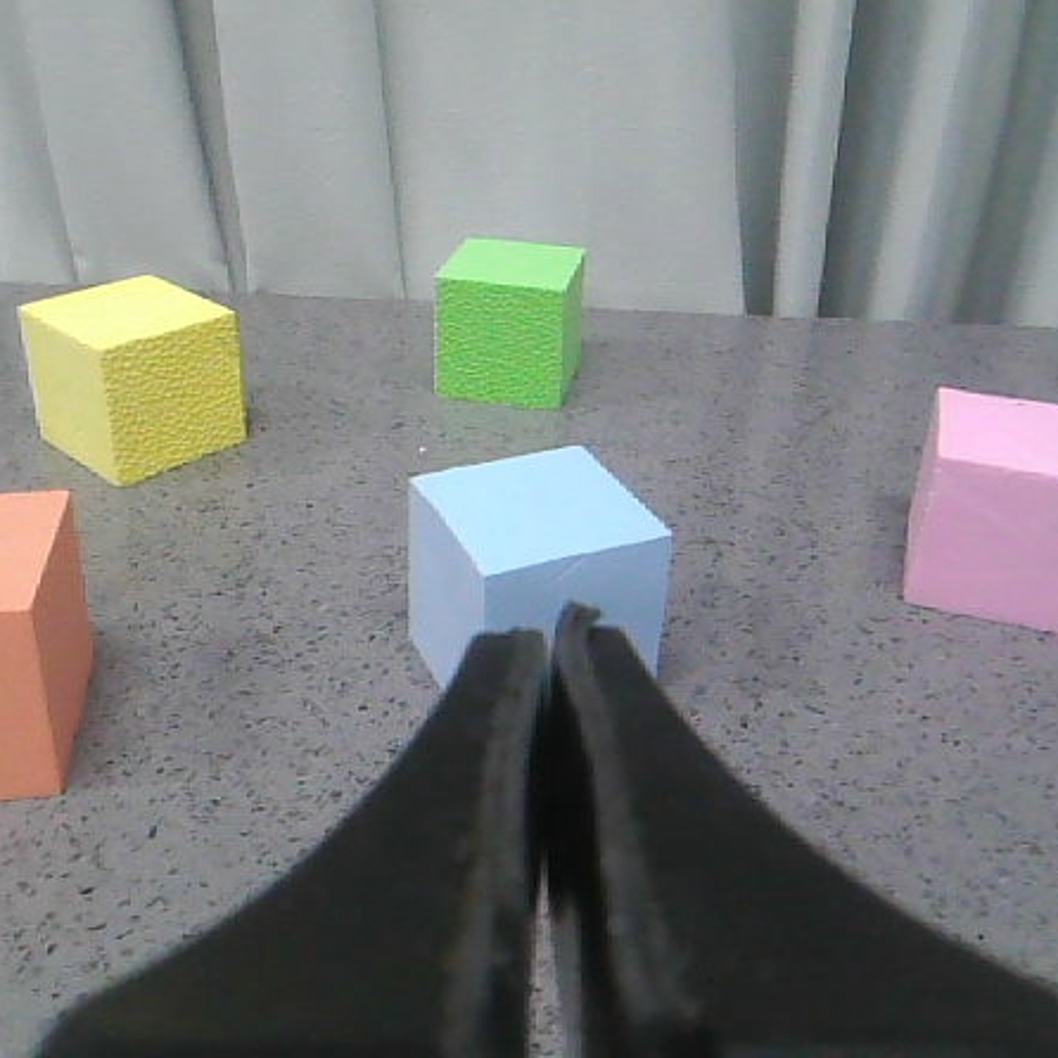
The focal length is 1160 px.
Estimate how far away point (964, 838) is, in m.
0.318
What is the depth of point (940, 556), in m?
0.404
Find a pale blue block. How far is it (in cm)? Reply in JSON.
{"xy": [530, 534], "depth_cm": 33.1}
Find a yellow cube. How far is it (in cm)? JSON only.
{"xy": [134, 359], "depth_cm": 44.7}
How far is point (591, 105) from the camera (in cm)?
62.2
